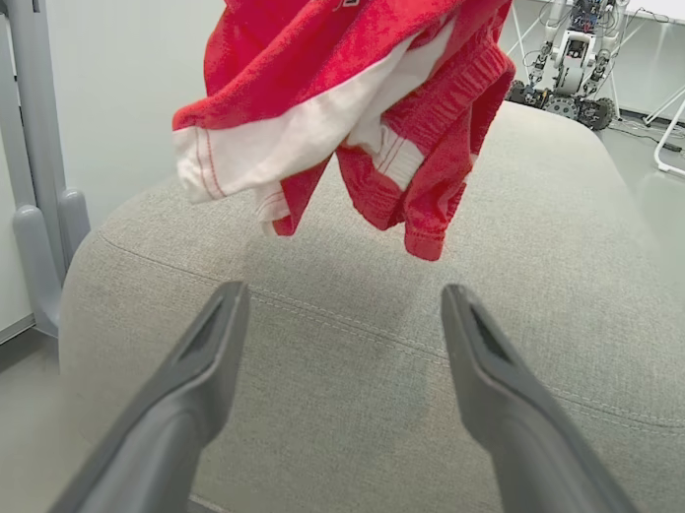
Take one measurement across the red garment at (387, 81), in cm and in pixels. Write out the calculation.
Physical size ≈ 14.9 cm
Opposite edges: (207, 48), (501, 102)
Apparent size = sqrt((501 - 207)^2 + (102 - 48)^2) = 299 px
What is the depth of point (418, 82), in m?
0.220
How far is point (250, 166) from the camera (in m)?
0.223
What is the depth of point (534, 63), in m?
2.971
